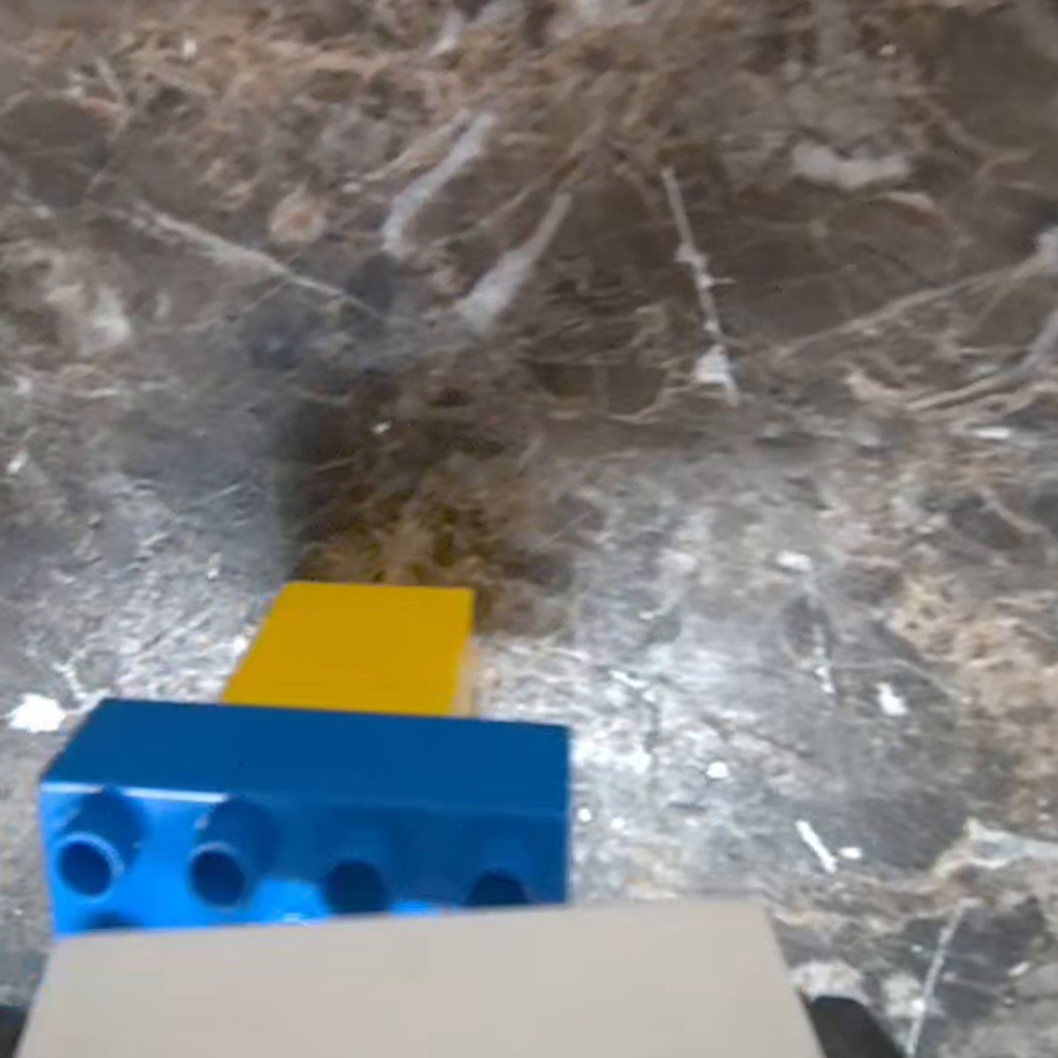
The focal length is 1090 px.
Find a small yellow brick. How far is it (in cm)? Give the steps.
Position in the image: (357, 649)
Edge pixels: (252, 644), (473, 653)
Size in pixels = sqrt((473 - 252)^2 + (653 - 644)^2) = 221 px
Actual size ≈ 3.2 cm
Depth = focal length * actual size / size in pixels = 1090 * 3.2 / 221 = 15.8 cm
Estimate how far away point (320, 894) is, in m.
0.126
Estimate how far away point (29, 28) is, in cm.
16.3
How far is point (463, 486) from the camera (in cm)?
17.3
